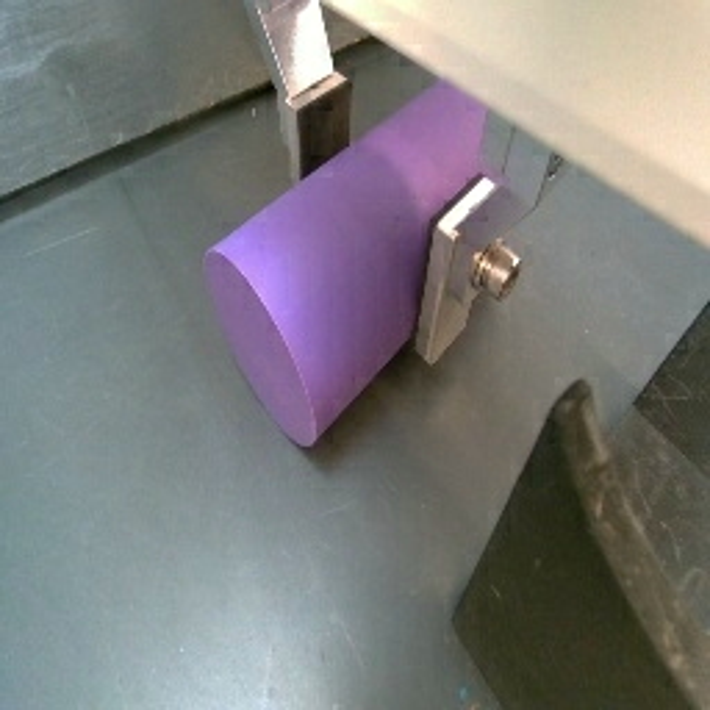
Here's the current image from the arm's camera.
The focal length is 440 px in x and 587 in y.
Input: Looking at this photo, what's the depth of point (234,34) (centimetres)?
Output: 22.3
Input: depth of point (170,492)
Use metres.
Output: 0.130
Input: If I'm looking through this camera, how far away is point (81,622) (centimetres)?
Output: 11.3
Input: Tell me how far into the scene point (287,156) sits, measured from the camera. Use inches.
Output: 8.3
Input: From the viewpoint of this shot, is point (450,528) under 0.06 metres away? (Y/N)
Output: N
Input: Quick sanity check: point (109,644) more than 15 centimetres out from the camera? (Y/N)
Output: N
